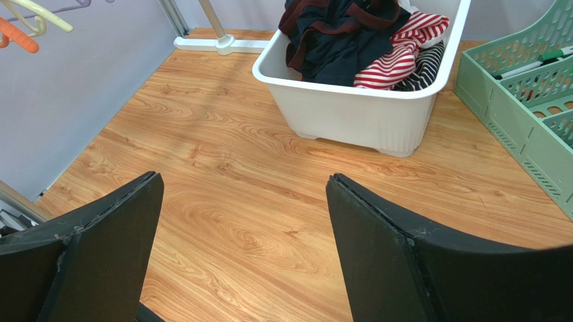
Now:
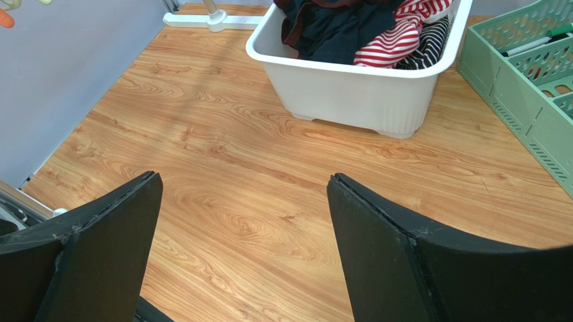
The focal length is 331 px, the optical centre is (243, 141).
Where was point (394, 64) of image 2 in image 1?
[392, 86]
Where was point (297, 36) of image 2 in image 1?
[301, 59]
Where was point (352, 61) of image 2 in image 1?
[352, 83]
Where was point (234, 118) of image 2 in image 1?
[240, 136]
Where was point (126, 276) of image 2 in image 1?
on the gripper
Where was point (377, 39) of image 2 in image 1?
[375, 62]
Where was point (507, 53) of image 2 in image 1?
[501, 76]
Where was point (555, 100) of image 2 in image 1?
[545, 120]
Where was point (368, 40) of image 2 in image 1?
[367, 63]
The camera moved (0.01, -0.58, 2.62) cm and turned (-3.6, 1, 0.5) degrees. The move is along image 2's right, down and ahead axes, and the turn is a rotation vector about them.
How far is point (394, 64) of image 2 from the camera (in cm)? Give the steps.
Match in image 1: (392, 86)
Lens distortion: small
Corrected for the turn = (392, 86) rotated by (3.6, -1, -0.5) degrees = (386, 64)
Disparity in x = 386 − 394 = -8 px, too small to triangulate
Depth ≈ 45.7 cm
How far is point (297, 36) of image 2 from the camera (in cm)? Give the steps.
Match in image 1: (301, 59)
Lens distortion: small
Corrected for the turn = (301, 59) rotated by (3.6, -1, -0.5) degrees = (295, 36)
Disparity in x = 295 − 297 = -2 px, too small to triangulate
Depth ≈ 49.8 cm
